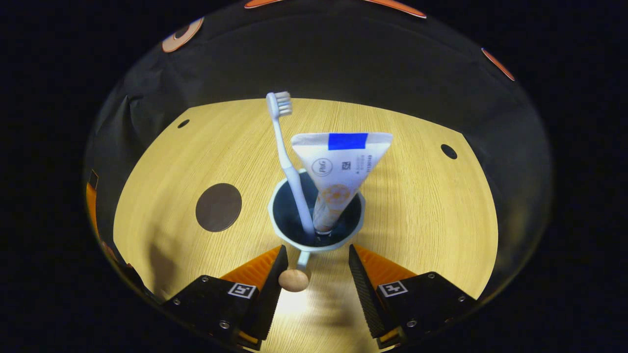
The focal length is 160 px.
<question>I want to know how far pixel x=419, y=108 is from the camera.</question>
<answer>33.8 centimetres</answer>
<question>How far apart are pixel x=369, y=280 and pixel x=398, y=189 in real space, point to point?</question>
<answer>19.8 centimetres</answer>
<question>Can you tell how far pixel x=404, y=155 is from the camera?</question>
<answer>28.5 centimetres</answer>
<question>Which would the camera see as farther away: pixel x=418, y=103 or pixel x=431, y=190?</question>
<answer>Pixel x=418, y=103</answer>
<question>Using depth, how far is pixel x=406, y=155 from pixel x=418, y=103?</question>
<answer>21.9 centimetres</answer>
